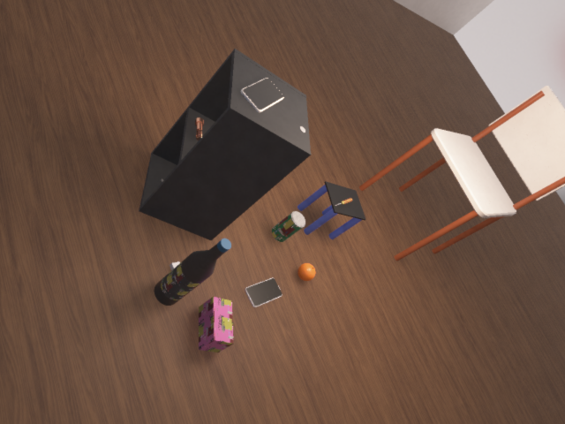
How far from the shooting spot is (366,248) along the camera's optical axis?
6.894 ft

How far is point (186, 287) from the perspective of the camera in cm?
123.5

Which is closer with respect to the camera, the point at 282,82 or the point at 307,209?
the point at 282,82

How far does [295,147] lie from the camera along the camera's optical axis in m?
1.223

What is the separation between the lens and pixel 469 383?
2.076 meters

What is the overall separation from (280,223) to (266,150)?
1.731 feet

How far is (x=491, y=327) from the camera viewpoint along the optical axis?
2.478m

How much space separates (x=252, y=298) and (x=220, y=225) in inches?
9.95

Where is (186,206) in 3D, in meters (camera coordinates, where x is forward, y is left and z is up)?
(1.398, 0.281, 0.017)

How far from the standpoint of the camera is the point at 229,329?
4.283 feet

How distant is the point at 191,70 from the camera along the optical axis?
6.364ft

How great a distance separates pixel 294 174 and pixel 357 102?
103.0 cm

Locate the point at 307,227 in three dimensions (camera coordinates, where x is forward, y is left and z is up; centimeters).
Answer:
(186.5, -9.8, -6.0)

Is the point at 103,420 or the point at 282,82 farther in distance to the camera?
the point at 282,82

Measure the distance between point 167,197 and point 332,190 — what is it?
2.276 feet

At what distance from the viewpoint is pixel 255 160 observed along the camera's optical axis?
1255mm

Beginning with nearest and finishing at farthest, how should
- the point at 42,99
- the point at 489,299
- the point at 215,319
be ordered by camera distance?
the point at 215,319 → the point at 42,99 → the point at 489,299
